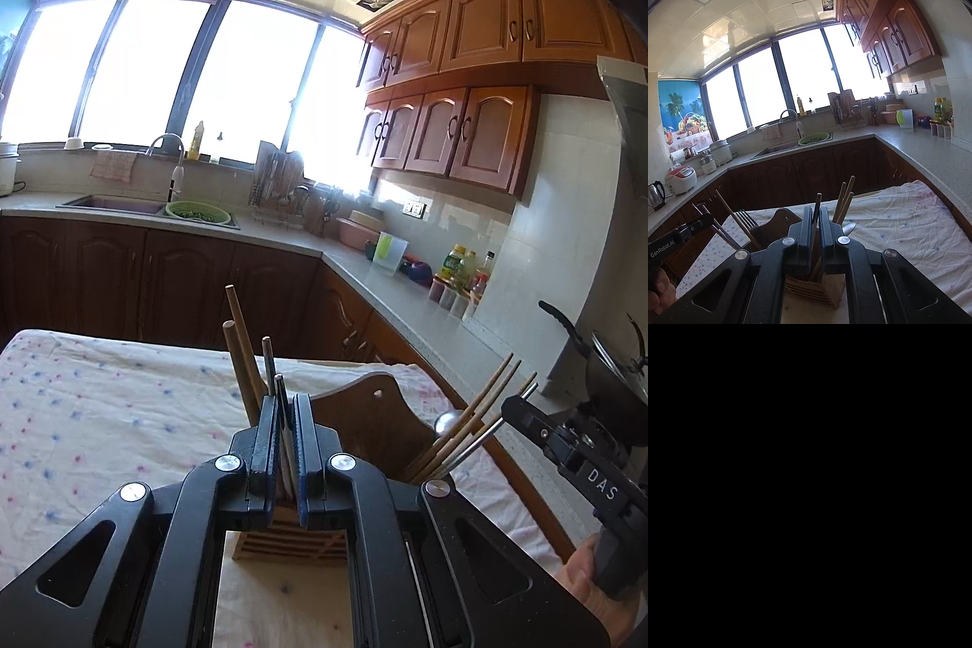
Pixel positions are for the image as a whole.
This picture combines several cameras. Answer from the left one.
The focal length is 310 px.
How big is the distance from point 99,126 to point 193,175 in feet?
2.489

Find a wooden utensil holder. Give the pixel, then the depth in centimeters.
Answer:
[366,424], 21.9 centimeters

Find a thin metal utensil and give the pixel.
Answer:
[281,399]

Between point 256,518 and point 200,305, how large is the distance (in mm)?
1233

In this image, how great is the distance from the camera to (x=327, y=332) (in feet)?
3.708

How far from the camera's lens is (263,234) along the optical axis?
1.210 m

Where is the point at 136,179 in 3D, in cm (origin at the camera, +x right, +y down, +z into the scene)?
(-94.9, -76.5, 125.2)

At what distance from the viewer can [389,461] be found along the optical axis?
0.231 meters

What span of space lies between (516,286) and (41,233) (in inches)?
65.93

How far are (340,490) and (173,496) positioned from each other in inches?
1.73

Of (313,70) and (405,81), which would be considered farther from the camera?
(313,70)

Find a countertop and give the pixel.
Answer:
[397, 294]

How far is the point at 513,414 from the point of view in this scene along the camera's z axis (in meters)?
0.166

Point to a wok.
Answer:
(616, 360)

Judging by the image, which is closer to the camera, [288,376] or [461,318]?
[288,376]

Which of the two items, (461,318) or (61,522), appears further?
(461,318)

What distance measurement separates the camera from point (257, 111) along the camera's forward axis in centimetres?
148.0

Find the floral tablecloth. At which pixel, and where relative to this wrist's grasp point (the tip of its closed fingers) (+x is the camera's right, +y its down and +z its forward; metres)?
(72, 419), offset (-0.262, 0.074, 0.121)

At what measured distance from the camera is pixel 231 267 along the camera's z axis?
115.9cm

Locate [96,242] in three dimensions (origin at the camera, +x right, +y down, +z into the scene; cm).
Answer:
(-84.8, -32.0, 90.2)

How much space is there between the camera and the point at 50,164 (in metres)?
1.007

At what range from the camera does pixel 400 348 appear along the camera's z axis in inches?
30.01
